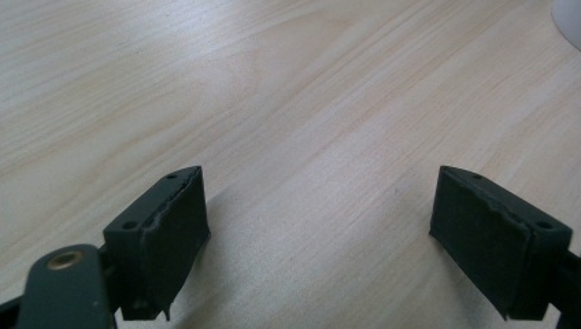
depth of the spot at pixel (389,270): 9.7 cm
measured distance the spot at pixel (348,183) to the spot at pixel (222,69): 8.0 cm
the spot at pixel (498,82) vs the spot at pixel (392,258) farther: the spot at pixel (498,82)
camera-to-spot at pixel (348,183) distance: 11.2 cm
